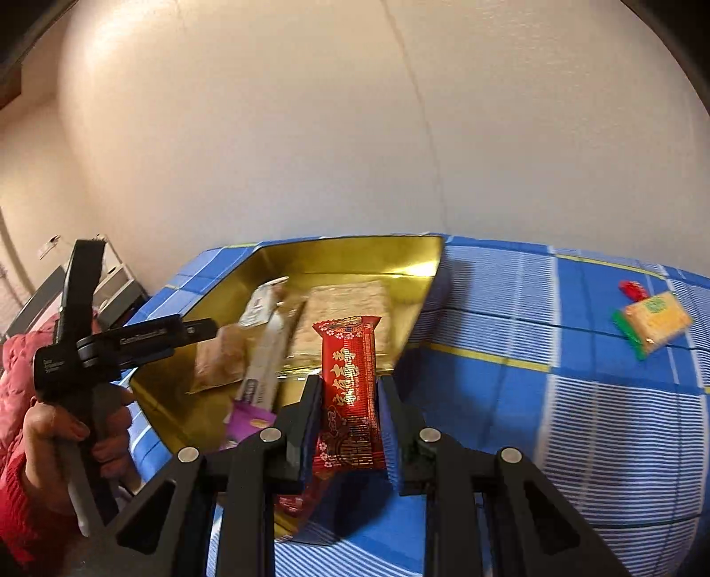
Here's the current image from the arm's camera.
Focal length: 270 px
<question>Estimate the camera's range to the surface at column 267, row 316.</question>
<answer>~314 mm</answer>
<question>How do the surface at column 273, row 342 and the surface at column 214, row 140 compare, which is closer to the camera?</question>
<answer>the surface at column 273, row 342</answer>
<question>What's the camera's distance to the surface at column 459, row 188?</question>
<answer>~333 mm</answer>
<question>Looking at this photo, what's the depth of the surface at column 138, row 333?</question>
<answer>~148 mm</answer>
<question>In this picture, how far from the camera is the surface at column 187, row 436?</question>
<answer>~212 mm</answer>
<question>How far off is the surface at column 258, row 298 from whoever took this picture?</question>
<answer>~349 mm</answer>
